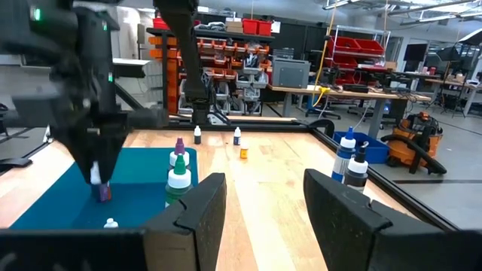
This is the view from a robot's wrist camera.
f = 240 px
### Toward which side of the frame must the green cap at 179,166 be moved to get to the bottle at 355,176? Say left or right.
right

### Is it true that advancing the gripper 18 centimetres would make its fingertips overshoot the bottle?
no

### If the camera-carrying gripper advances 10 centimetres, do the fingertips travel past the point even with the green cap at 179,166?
no

